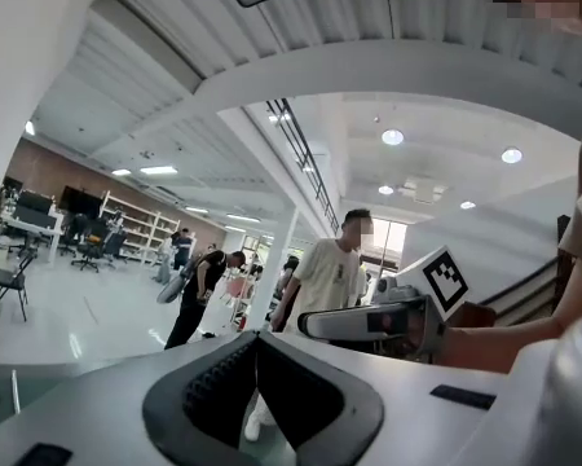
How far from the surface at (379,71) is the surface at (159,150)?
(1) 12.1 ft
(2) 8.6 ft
(1)
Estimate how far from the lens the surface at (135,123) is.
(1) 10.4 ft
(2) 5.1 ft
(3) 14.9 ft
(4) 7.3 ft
(4)
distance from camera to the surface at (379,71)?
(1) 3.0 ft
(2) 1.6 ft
(1)
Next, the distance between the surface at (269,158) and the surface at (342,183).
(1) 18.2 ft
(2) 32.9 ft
(1)
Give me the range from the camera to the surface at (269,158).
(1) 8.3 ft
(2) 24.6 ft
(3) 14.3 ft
(1)
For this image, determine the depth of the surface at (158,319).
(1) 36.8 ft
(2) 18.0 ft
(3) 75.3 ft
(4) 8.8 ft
(4)
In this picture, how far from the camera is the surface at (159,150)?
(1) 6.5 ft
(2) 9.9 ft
(2)
